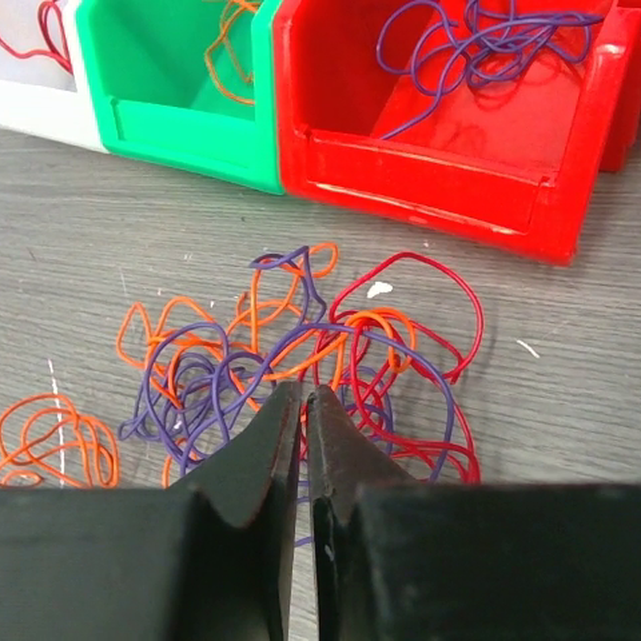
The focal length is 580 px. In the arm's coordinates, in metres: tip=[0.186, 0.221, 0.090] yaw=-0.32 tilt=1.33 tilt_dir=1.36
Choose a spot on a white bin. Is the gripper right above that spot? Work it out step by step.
White bin: pixel (34, 99)
Going straight down, the gripper lands at: (393, 458)
Error right in the image: about -0.183 m
Error up in the image: about 0.212 m
Image right, in the arm's axes = (cos(yaw), sin(yaw)) = (cos(-0.32), sin(-0.32)) = (0.949, -0.315)
Image up, in the arm's axes = (-sin(yaw), cos(yaw)) = (0.315, 0.949)
Move = error right * image right + error up * image up = -0.183 * (0.949, -0.315) + 0.212 * (0.315, 0.949) = (-0.107, 0.259) m
New position = tip + move = (0.186, 0.221) + (-0.107, 0.259) = (0.079, 0.480) m
Length of the move = sqrt((-0.107)^2 + 0.259^2) = 0.280 m
Lined up (within 0.02 m)? 0.280 >= 0.02, so no
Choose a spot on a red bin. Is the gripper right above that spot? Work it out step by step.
Red bin: pixel (486, 172)
Going straight down, the gripper lands at: (393, 458)
Error right in the image: about 0.052 m
Error up in the image: about 0.079 m
Image right, in the arm's axes = (cos(yaw), sin(yaw)) = (cos(-0.32), sin(-0.32)) = (0.949, -0.315)
Image up, in the arm's axes = (-sin(yaw), cos(yaw)) = (0.315, 0.949)
Move = error right * image right + error up * image up = 0.052 * (0.949, -0.315) + 0.079 * (0.315, 0.949) = (0.074, 0.059) m
New position = tip + move = (0.186, 0.221) + (0.074, 0.059) = (0.260, 0.280) m
Length of the move = sqrt(0.074^2 + 0.059^2) = 0.095 m
Lined up (within 0.02 m)? 0.095 >= 0.02, so no
